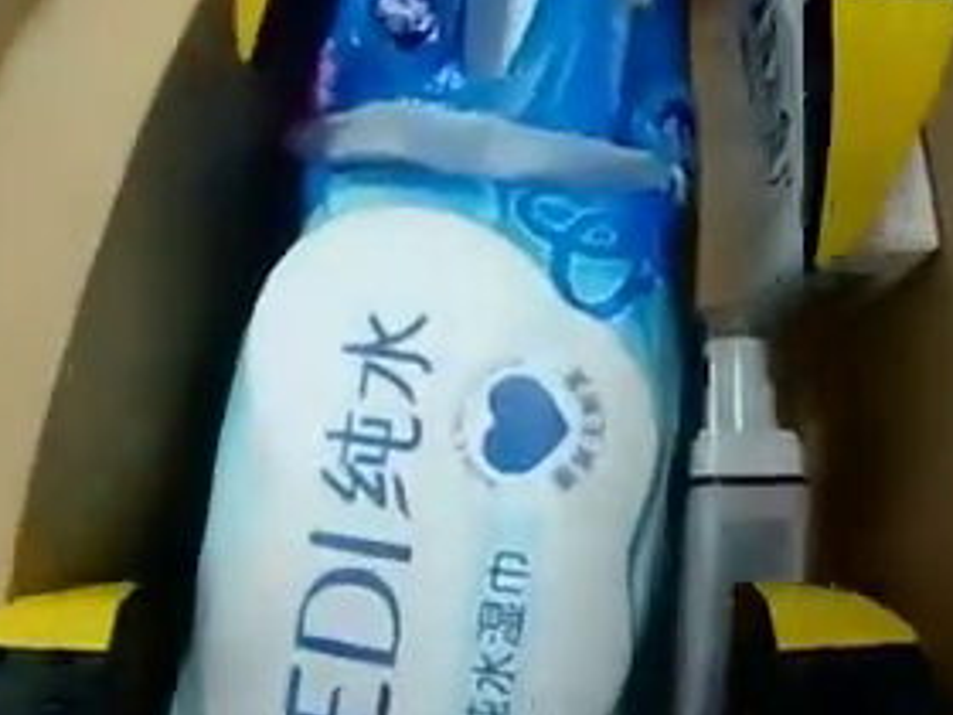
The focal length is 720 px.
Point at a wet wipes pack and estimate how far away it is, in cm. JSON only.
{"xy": [437, 532], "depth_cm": 11.2}
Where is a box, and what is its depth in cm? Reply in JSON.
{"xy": [49, 233], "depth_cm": 12.2}
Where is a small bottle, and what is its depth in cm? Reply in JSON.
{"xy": [747, 529], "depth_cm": 13.6}
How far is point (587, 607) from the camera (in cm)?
10.6
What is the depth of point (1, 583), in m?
0.088
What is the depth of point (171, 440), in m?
0.127
